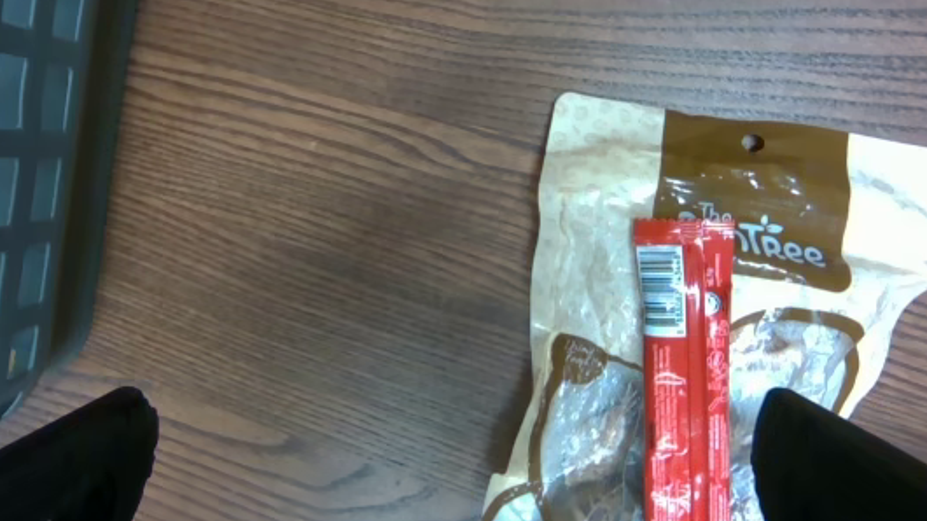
Q1. In a selfie-style mirrored version of this photo, is the tan pouch on the right side?
A1. No.

Q2. Of the two sideways gaps around the tan pouch, is the gap to the left border the larger one?
A2. Yes.

